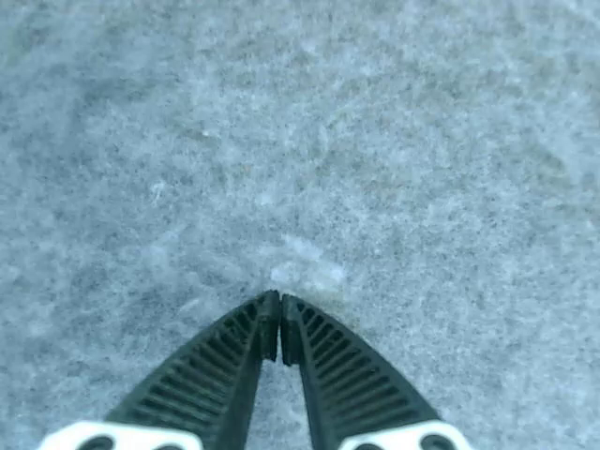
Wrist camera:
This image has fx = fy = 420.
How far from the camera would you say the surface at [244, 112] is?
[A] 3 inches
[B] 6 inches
B
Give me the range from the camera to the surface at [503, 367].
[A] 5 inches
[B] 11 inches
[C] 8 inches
A
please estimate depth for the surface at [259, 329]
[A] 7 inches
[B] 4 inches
B
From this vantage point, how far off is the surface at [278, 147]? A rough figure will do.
6 inches
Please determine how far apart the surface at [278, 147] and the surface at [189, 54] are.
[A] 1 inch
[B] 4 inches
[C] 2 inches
C
